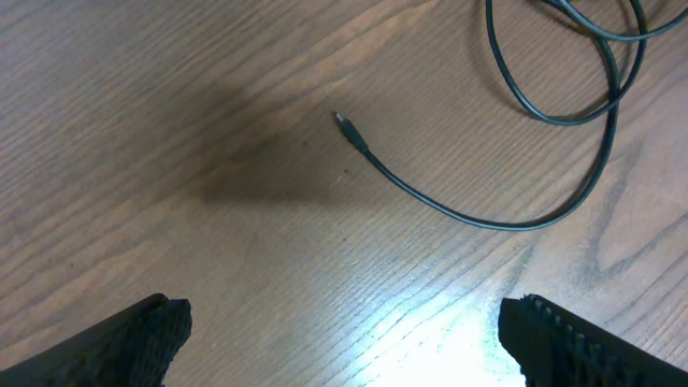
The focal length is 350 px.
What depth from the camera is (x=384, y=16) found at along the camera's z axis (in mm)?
267

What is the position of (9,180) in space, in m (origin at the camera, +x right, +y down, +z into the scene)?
(-0.243, -0.010, 0.249)

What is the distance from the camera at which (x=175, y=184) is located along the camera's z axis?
250mm

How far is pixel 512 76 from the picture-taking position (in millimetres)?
256

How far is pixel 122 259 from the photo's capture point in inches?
9.58

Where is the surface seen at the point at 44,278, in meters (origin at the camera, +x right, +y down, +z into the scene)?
(-0.211, 0.060, 0.241)

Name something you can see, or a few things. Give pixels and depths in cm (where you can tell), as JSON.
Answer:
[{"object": "small plug", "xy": [343, 122], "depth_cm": 25.6}, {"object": "curved cord", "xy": [562, 123]}]

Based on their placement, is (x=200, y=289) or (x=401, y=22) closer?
(x=200, y=289)

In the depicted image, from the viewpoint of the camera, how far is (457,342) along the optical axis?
24.0 cm

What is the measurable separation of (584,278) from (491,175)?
98mm

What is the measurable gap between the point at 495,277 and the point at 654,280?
0.377 feet

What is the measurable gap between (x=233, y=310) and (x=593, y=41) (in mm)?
334

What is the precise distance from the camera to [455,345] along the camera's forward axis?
240 mm

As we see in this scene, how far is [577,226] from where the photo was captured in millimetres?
250

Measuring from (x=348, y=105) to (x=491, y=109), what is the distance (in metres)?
0.107

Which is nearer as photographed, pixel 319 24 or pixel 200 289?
pixel 200 289

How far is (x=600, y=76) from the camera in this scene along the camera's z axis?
0.262m
